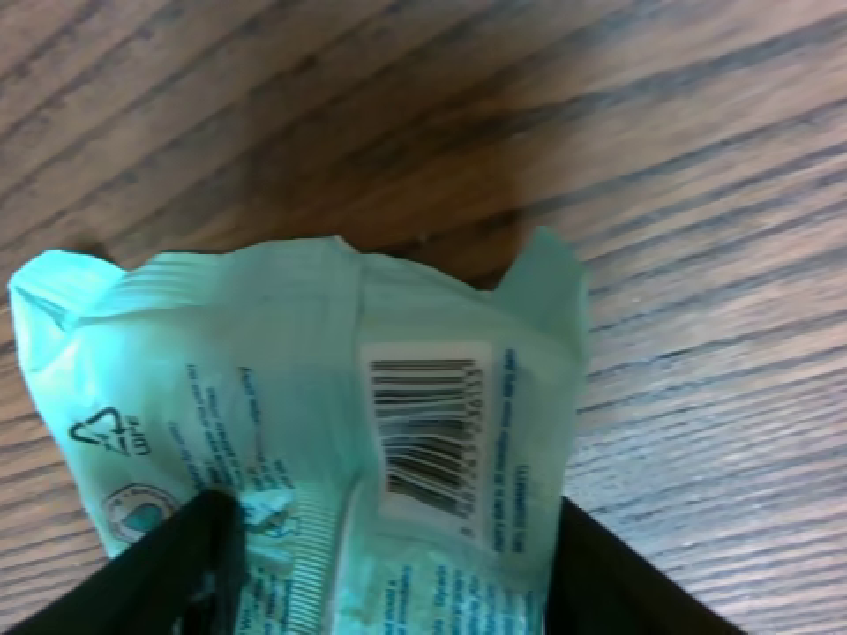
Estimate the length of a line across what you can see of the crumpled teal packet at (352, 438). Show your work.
Actual size ≈ 7.3 cm
Opposite edges: (62, 451), (573, 429)
Size in pixels = √((573 − 62)² + (451 − 429)²) = 511 px
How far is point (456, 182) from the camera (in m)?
0.081
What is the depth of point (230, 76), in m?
0.078
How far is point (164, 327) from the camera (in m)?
0.076
